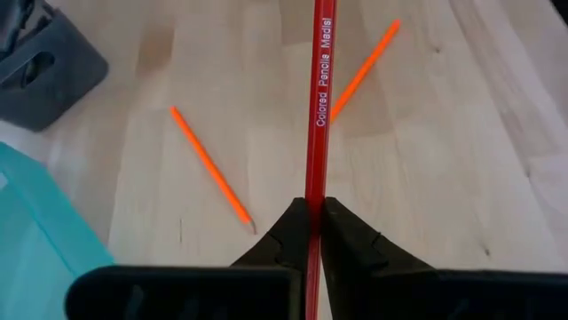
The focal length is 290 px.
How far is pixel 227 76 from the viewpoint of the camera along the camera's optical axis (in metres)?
0.330

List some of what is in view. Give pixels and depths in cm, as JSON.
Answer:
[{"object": "red pencil", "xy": [319, 106], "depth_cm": 9.3}]

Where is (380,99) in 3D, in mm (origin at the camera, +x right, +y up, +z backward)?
(93, 64, -286)

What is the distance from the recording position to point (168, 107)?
0.328m

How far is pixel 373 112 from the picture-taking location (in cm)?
28.1

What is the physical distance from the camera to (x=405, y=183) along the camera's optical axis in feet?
0.818

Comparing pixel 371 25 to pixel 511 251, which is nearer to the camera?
pixel 511 251

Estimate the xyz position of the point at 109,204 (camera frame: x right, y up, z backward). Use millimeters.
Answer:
(-181, -42, -291)

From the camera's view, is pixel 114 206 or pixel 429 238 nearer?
pixel 429 238

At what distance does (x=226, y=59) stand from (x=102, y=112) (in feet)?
0.532

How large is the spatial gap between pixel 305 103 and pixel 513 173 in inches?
7.61

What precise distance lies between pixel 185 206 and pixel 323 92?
0.734 feet

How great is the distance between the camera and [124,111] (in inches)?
13.25

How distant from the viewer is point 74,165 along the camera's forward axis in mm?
318

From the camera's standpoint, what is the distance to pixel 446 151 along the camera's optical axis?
25.4 centimetres

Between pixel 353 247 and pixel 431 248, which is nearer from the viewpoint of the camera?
pixel 353 247

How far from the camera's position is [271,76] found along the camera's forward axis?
320 millimetres

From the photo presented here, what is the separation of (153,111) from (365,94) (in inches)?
9.26
